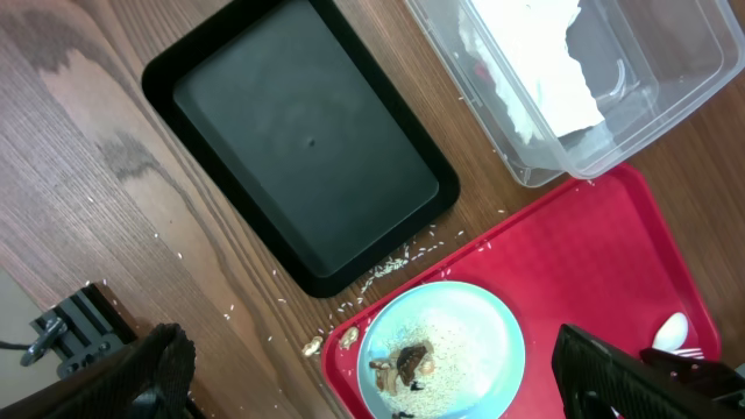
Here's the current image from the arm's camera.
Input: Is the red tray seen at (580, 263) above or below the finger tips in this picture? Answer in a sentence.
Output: In the picture, the red tray seen at (580, 263) is above the finger tips.
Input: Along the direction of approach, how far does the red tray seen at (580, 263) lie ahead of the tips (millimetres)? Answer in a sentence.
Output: The along-axis distance from the fingertips to the red tray seen at (580, 263) works out to 292 mm.
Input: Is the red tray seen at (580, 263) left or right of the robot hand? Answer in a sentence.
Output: With the gripper as reference, the red tray seen at (580, 263) sits to the right.
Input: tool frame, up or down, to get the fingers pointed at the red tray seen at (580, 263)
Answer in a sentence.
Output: In the end effector's frame, the vertical direction toward the red tray seen at (580, 263) is down.
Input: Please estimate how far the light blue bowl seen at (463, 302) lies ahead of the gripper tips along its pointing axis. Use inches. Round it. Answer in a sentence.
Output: The axial distance from the jaws to the light blue bowl seen at (463, 302) is 10 in.
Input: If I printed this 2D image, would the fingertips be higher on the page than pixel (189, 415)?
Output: Yes.
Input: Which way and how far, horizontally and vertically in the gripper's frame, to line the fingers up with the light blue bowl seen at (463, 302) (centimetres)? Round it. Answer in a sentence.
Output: In gripper coordinates, pointing the fingers straight at the light blue bowl seen at (463, 302) calls for a shift of 10 cm to the right and 20 cm down.
